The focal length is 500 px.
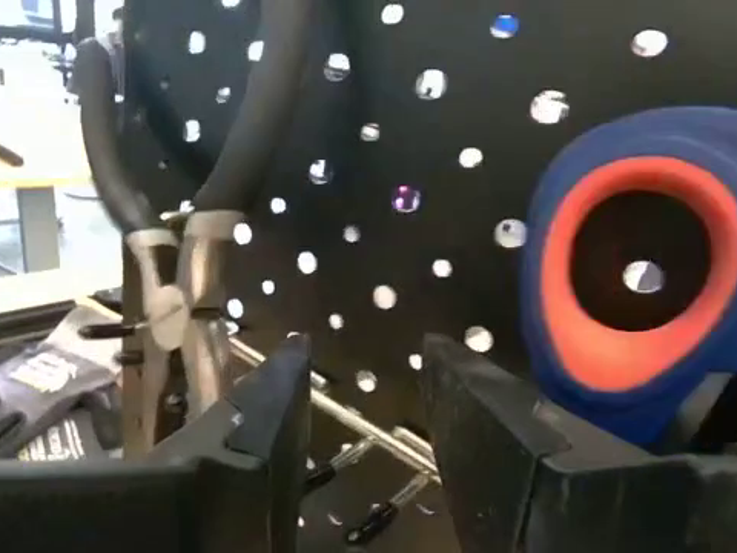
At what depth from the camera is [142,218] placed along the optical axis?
155 millimetres

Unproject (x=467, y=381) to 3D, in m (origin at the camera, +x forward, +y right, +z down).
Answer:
(0.082, 0.016, 0.017)

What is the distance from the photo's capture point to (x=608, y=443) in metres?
0.07

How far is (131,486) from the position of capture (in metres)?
0.03

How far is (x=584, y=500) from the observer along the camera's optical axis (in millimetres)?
52

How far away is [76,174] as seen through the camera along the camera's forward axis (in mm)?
1346

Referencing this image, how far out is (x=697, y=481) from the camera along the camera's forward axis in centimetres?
3.8

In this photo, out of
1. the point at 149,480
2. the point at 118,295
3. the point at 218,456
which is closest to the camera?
the point at 149,480

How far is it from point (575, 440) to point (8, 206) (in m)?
1.86

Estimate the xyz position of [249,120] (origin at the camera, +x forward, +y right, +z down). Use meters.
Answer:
(0.132, -0.032, -0.042)

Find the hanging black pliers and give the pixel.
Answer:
(181, 307)

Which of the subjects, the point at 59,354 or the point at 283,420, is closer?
the point at 283,420

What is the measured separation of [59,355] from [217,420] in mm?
391

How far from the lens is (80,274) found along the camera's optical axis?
0.55 m

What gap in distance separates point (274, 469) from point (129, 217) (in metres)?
0.12

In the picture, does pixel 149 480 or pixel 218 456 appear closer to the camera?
pixel 149 480

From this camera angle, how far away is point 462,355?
0.307ft
